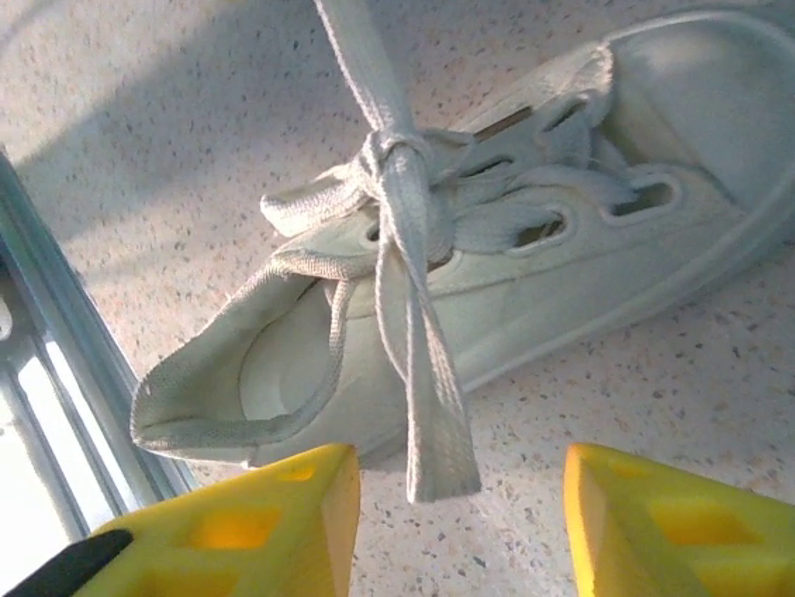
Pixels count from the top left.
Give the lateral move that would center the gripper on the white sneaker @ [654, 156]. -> 5.8 centimeters to the right
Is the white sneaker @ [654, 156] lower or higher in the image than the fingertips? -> higher
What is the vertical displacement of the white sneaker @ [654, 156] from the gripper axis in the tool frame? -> 3.0 centimeters up
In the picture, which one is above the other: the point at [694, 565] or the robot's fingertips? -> the robot's fingertips
